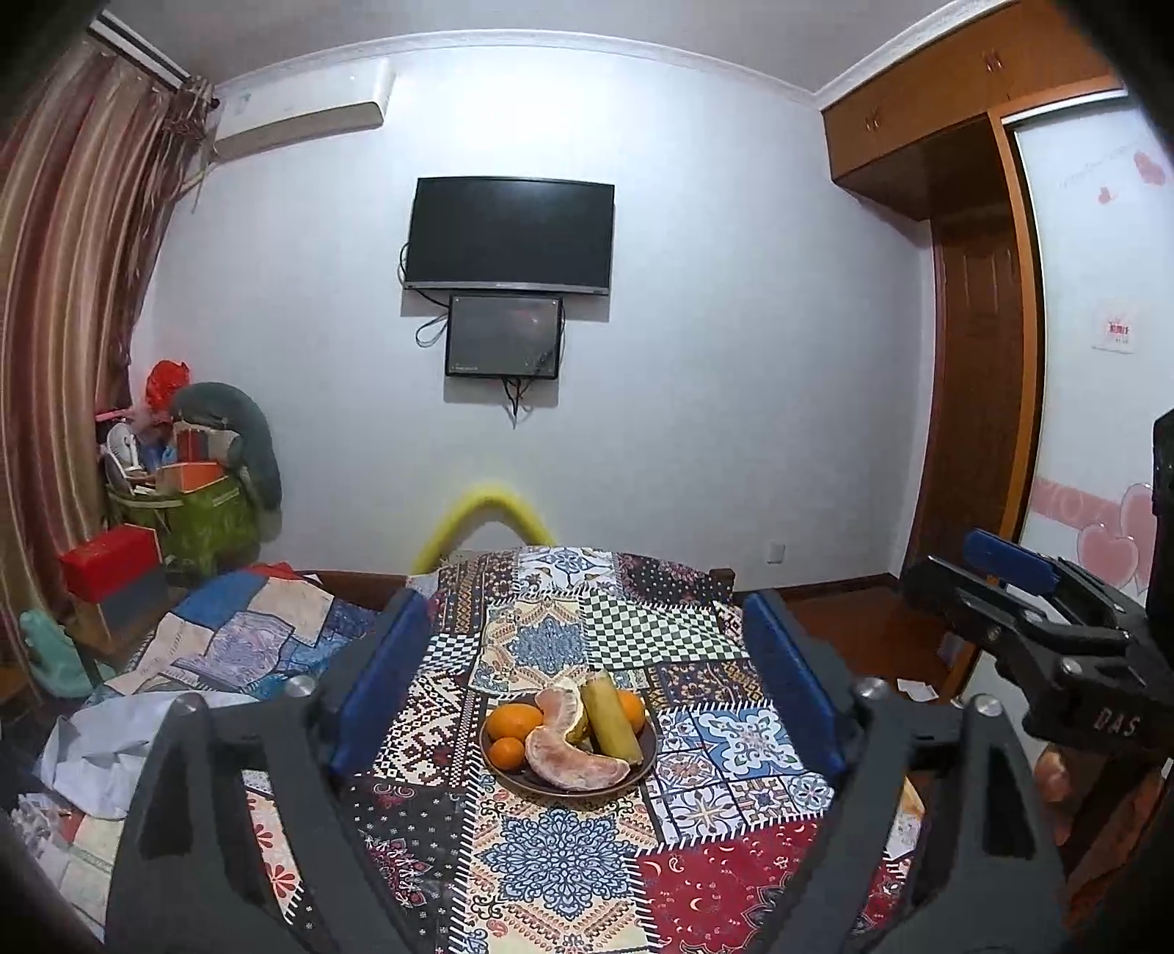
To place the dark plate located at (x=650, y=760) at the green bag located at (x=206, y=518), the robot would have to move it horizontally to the left in the image.
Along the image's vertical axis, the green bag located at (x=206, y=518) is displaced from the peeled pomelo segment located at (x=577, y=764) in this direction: up.
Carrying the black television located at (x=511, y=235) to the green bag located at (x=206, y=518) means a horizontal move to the left in the frame.
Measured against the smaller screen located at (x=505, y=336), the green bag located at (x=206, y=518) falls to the left in the image.
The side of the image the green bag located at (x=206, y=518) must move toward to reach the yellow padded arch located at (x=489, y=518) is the right.
